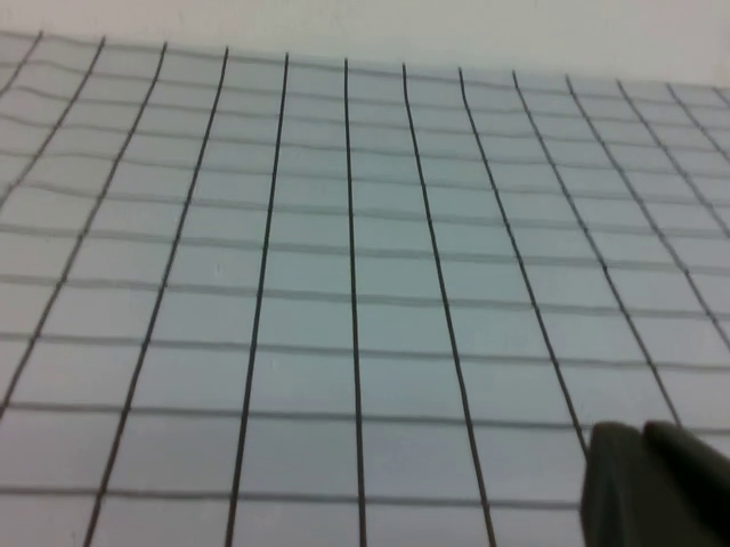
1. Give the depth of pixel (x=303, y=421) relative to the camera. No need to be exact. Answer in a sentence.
Pixel (x=303, y=421) sits 12 inches from the camera.
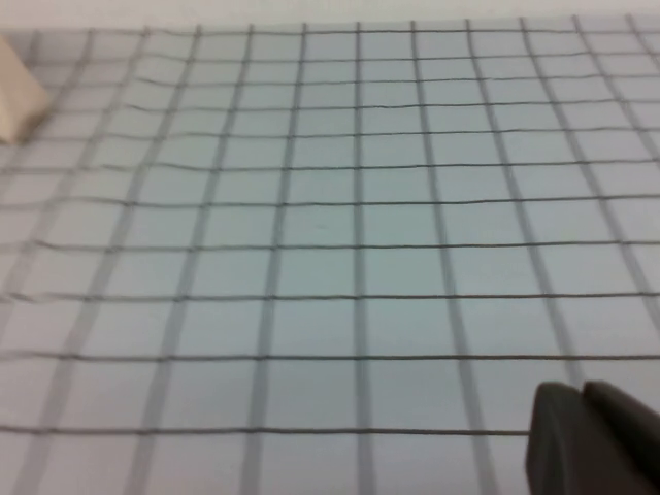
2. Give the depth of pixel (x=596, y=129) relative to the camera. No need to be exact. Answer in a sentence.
Pixel (x=596, y=129) sits 18 inches from the camera.
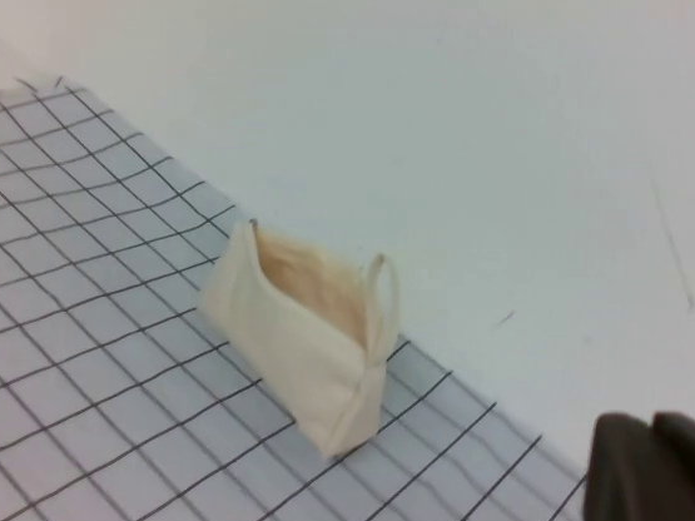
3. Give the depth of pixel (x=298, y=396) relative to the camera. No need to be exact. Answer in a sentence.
Pixel (x=298, y=396) sits 23 inches from the camera.
